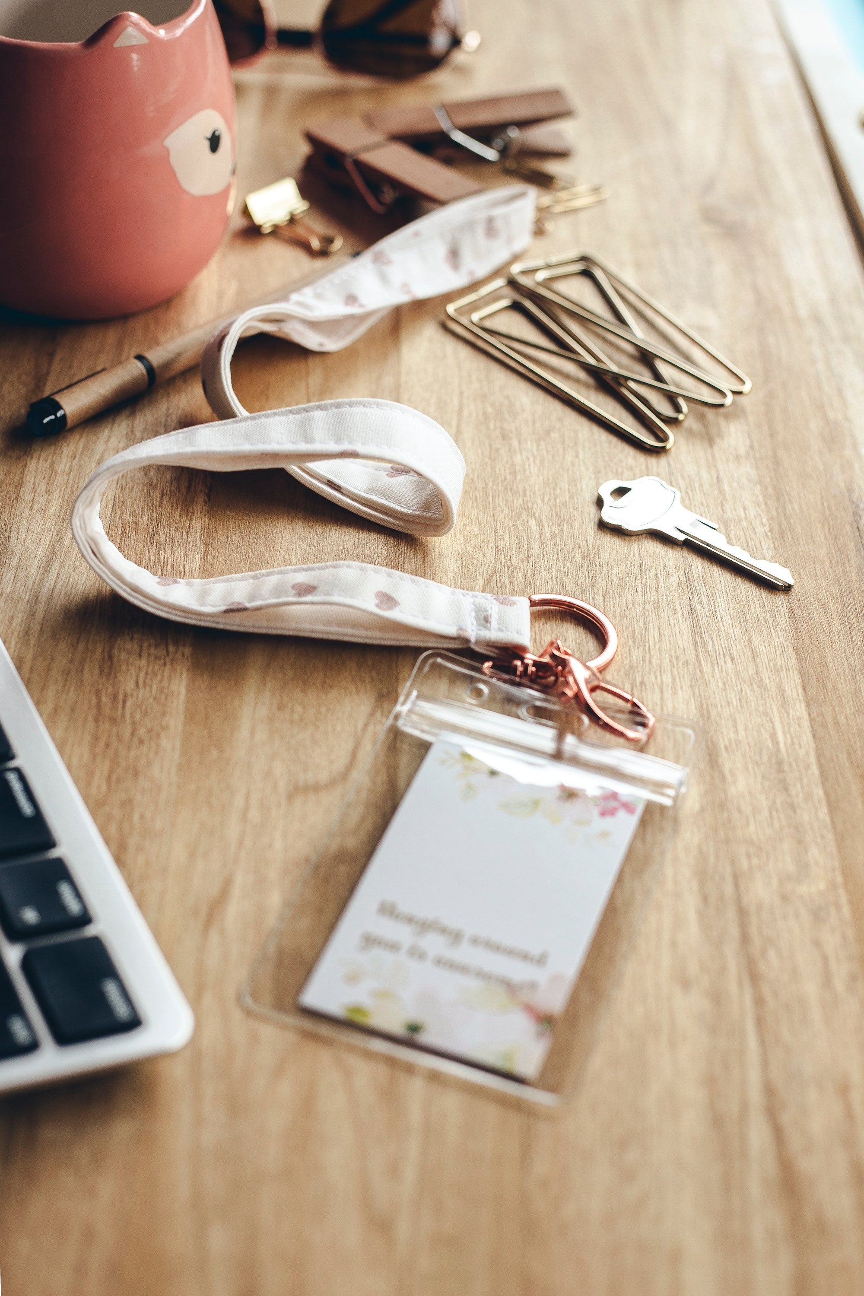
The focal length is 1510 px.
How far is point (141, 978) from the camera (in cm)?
31.8
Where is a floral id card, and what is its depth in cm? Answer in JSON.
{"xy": [477, 906], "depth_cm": 33.7}
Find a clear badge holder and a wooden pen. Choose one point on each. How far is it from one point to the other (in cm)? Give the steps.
Clear badge holder: pixel (479, 885), depth: about 34.0 cm
Wooden pen: pixel (136, 371), depth: about 43.8 cm
Gap across the image: about 16.5 cm
Depth gap = 43.8 - 34.0 = 9.8 cm
Straight-line distance = sqrt(gap across the image^2 + depth gap^2) = sqrt(16.5^2 + 9.8^2) = 19.2 cm
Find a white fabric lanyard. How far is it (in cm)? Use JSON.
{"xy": [337, 458], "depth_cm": 39.0}
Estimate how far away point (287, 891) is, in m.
0.340
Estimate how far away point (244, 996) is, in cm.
32.5
